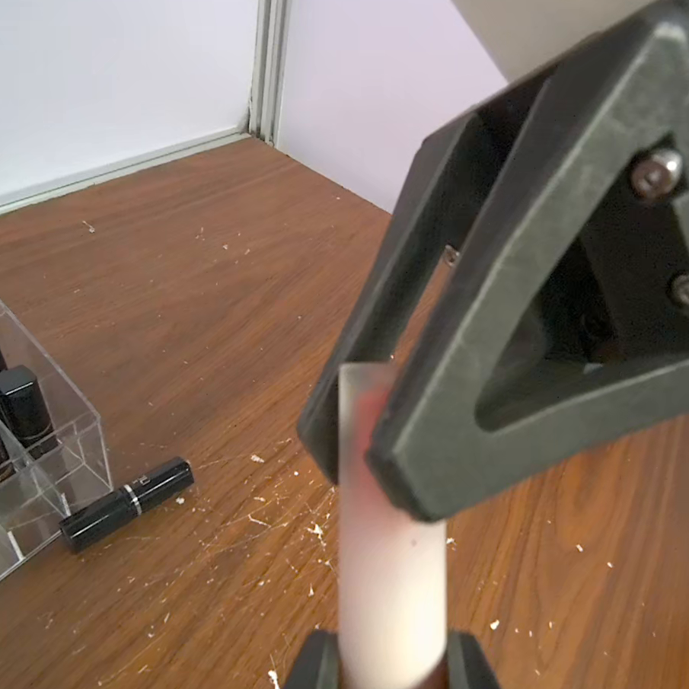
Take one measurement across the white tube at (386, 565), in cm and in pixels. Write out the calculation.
True span ≈ 1.7 cm
Edge pixels: (339, 566), (444, 565)
Span in pixels = √((444 − 339)² + (566 − 565)²) = 105 px
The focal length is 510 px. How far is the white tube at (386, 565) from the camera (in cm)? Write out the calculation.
Distance from the camera = focal length × true span / span in pixels = 510 × 1.7 / 105 = 8.3 cm
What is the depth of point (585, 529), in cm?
40.3
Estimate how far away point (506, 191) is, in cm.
8.0
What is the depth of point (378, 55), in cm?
62.2
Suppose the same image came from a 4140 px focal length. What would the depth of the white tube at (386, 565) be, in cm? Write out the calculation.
Distance from the camera = focal length × true span / span in pixels = 4140 × 1.7 / 105 = 67.0 cm
